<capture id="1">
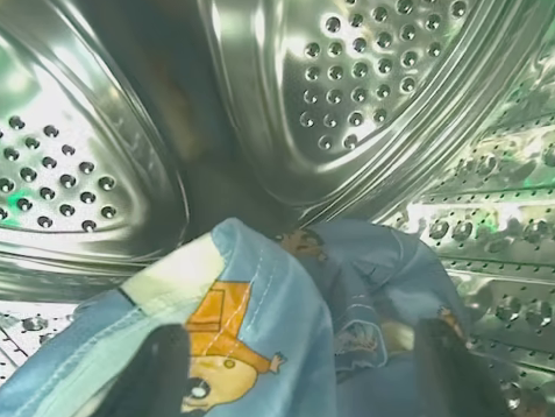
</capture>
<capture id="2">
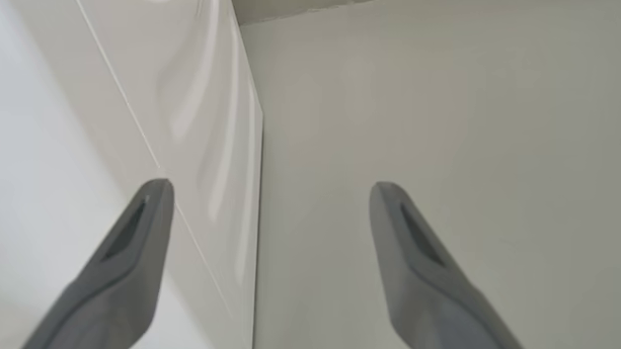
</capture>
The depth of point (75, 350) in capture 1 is 171 millimeters.
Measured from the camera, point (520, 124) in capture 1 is 286 millimeters away.
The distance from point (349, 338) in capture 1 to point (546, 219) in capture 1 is 130 millimeters.
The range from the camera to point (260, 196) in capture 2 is 635 millimeters.
